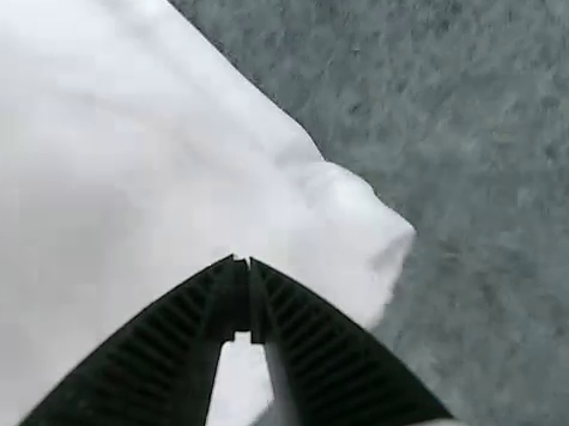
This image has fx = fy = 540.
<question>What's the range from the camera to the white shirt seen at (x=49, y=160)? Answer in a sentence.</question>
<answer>It's roughly 17.8 cm from the lens.</answer>
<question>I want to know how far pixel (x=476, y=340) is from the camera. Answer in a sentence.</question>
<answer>Pixel (x=476, y=340) sits about 20.9 cm away.</answer>
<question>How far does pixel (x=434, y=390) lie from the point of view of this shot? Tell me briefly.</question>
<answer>Roughly 21.1 cm.</answer>
